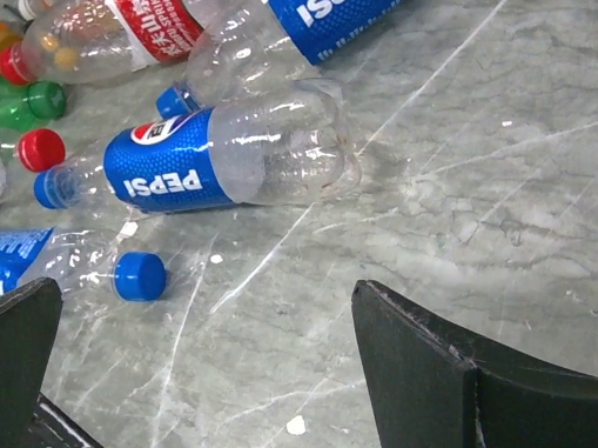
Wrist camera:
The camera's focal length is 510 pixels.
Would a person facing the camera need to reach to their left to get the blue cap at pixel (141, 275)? No.
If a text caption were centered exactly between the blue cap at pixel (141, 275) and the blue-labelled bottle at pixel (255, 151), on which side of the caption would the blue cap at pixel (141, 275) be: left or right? Left.
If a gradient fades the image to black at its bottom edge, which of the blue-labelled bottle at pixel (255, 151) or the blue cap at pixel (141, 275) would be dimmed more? The blue cap.
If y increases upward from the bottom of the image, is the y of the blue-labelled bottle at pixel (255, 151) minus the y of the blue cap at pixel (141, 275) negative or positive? Positive.
